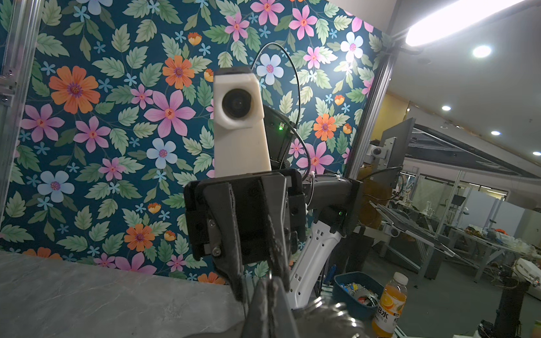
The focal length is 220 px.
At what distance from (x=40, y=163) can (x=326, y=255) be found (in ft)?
2.655

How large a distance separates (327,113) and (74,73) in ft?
2.506

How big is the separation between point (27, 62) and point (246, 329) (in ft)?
2.791

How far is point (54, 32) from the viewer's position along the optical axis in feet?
1.867

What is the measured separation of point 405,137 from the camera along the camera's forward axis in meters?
0.681

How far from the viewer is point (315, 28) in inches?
27.94

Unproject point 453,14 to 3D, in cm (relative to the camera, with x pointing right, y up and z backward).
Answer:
(46.3, 36.5, -54.3)

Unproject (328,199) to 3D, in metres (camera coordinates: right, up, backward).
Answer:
(0.121, -0.061, -0.458)

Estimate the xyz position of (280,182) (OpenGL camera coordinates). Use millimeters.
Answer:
(7, -10, -170)

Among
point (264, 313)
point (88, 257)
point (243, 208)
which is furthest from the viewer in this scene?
point (88, 257)

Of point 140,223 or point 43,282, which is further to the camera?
point 140,223

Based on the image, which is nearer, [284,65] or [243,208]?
[243,208]

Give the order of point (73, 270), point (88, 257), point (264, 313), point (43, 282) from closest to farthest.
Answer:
point (264, 313), point (43, 282), point (73, 270), point (88, 257)

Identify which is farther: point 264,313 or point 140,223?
point 140,223

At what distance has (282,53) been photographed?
700 mm

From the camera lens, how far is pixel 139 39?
0.612m

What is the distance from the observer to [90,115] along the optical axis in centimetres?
61.7

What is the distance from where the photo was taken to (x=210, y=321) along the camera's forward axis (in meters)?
0.573

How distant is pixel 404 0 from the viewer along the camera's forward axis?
833mm

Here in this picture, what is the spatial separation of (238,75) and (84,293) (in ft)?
2.195

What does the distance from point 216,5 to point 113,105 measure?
40.5 centimetres

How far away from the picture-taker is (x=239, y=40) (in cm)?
66.7

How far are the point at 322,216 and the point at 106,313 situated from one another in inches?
21.23
